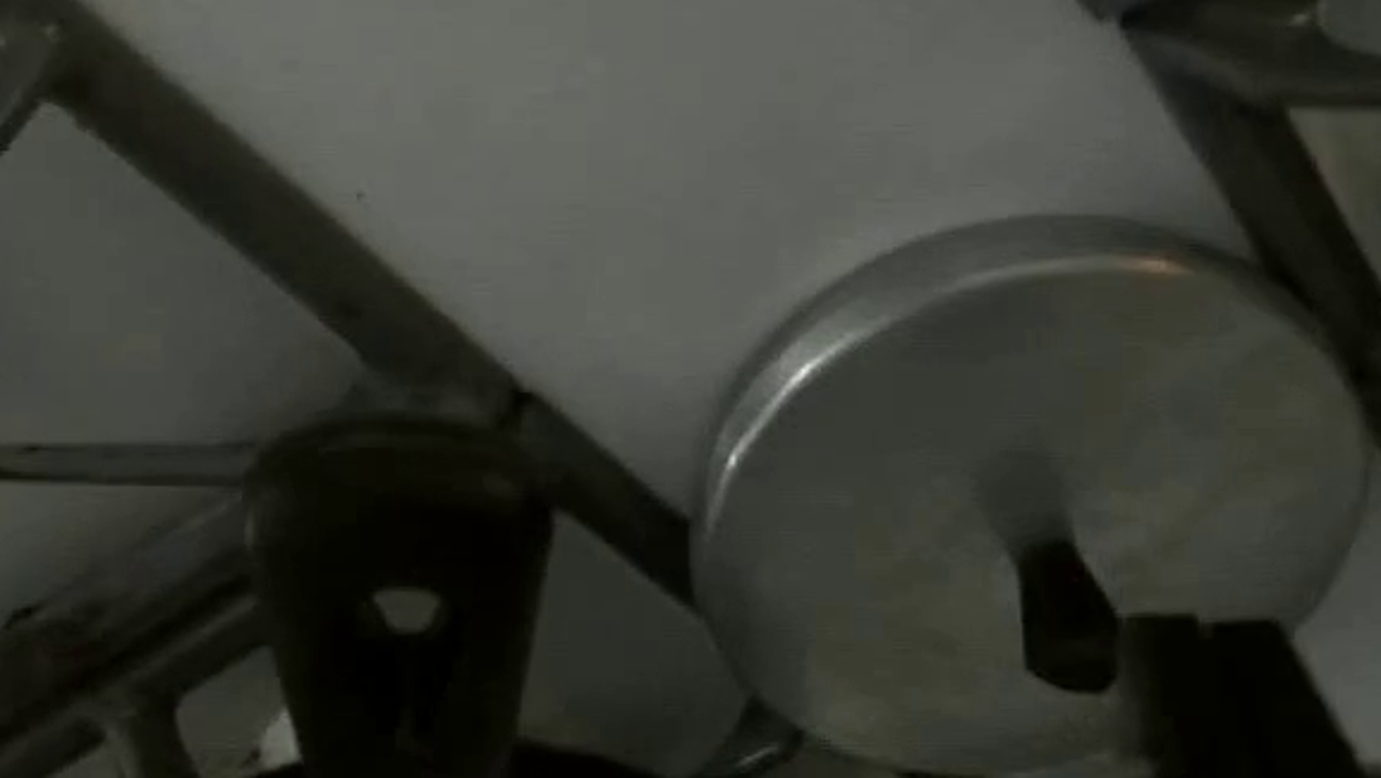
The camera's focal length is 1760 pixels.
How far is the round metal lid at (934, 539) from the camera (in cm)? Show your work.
True size ≈ 14.8 cm
Edge pixels: (739, 672), (1287, 302)
Size in the image = √((1287 - 739)² + (672 - 302)²) = 661 px
Depth = focal length × true size / size in the image = 1760 × 14.8 / 661 = 39.4 cm
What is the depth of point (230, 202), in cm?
33.2
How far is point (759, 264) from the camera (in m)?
0.36
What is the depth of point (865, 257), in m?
0.37
